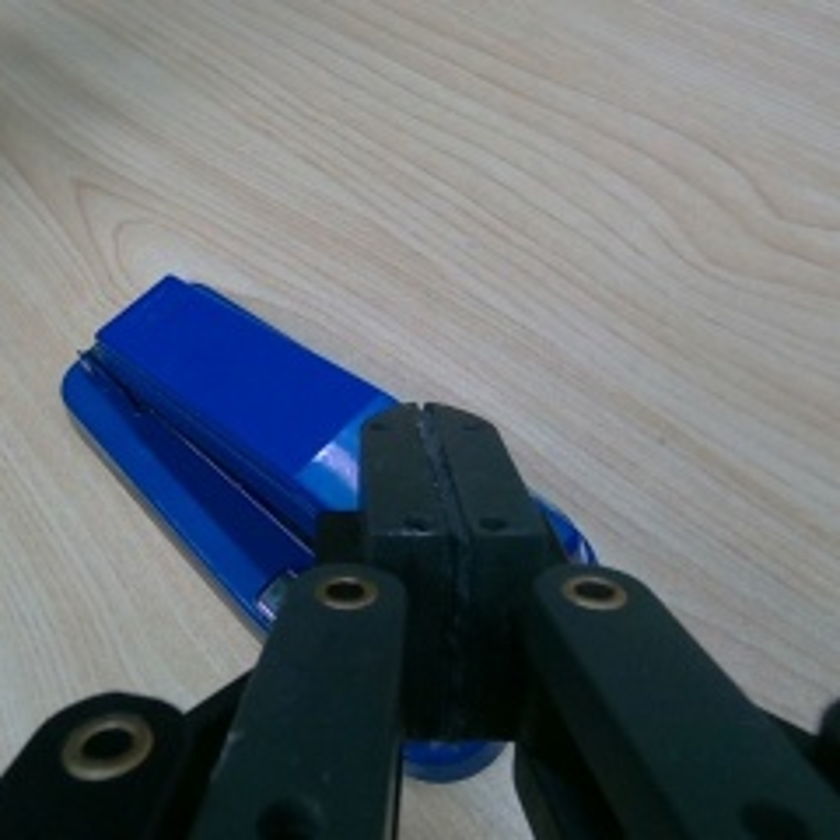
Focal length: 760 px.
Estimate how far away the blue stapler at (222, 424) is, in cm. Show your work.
Physical size ≈ 4.9 cm
Endpoints: (159, 512), (287, 337)
Size in pixels = √((287 - 159)² + (512 - 337)²) = 217 px
Depth = focal length · physical size / size in pixels = 760 · 4.9 / 217 = 17.2 cm
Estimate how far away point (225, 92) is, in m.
0.267
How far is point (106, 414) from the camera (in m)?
0.182
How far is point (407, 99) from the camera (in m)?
0.250
